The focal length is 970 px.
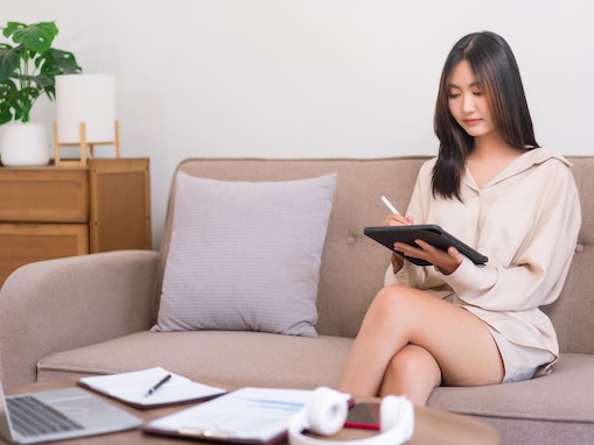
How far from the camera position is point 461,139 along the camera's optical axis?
2.44 m

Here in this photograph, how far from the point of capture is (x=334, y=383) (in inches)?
84.3

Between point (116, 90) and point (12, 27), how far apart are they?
0.49 metres

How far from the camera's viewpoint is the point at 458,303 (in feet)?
7.54

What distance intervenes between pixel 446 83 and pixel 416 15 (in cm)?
70

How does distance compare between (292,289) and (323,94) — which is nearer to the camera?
(292,289)

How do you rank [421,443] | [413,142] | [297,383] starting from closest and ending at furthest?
[421,443], [297,383], [413,142]

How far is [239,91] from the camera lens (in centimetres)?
336

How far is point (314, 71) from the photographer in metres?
3.23

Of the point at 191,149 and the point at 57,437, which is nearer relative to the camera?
the point at 57,437

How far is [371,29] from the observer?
10.2ft

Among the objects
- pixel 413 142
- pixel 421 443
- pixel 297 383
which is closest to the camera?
pixel 421 443

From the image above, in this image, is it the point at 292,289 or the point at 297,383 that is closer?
the point at 297,383

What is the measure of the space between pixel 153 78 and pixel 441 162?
1.41 meters

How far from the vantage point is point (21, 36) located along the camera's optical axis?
3.14 m

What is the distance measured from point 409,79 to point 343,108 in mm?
245

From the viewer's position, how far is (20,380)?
8.00 feet

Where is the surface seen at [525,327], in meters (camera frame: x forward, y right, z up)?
(2.20, 0.51, -0.24)

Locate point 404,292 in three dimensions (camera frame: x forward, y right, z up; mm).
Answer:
(2088, 230, -151)

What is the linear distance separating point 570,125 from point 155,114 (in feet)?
4.81

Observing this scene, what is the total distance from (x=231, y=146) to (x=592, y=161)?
1.32m

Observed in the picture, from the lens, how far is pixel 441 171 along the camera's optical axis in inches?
95.8

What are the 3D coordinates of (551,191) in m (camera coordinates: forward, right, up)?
(2.30, 0.60, 0.07)
